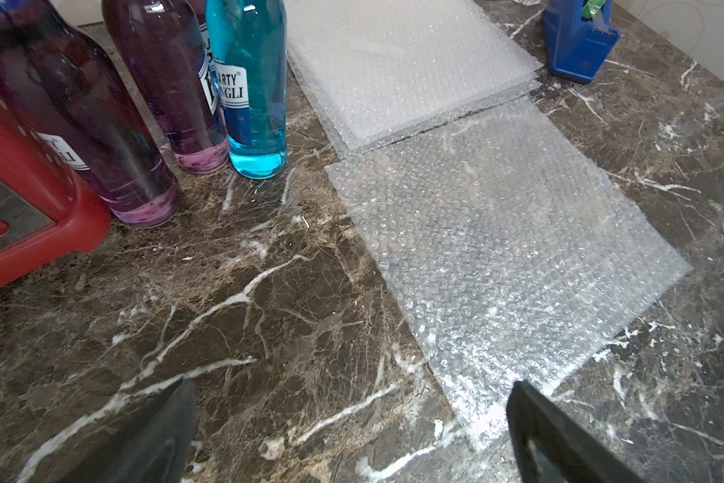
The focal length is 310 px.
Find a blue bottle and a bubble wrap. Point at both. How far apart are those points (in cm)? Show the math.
Blue bottle: at (245, 7), depth ~ 17.8 cm
Bubble wrap: at (520, 258), depth ~ 30.6 cm
Difference across the image ~ 27.1 cm
Depth difference = 30.6 - 17.8 = 12.8 cm
Total distance = sqrt(difference across the image**2 + depth difference**2) = sqrt(27.1**2 + 12.8**2) = 30.0 cm
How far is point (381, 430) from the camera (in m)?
0.225
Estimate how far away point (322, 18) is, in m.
0.417
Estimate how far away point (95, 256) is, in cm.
25.2
